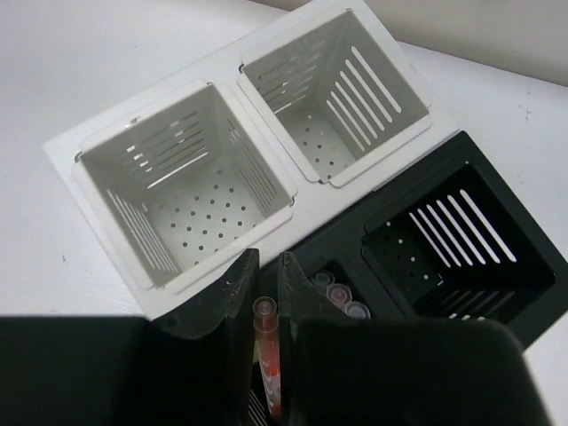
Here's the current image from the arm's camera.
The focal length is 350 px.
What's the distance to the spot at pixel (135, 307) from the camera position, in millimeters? 273 millimeters.
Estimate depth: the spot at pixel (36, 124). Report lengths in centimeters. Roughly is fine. 29 centimeters.
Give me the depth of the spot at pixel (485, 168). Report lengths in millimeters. 183 millimeters.
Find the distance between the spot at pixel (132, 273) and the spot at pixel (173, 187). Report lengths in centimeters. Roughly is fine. 13 centimeters.
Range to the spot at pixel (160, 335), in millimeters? 41 millimeters.
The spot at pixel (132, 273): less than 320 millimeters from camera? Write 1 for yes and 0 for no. 1
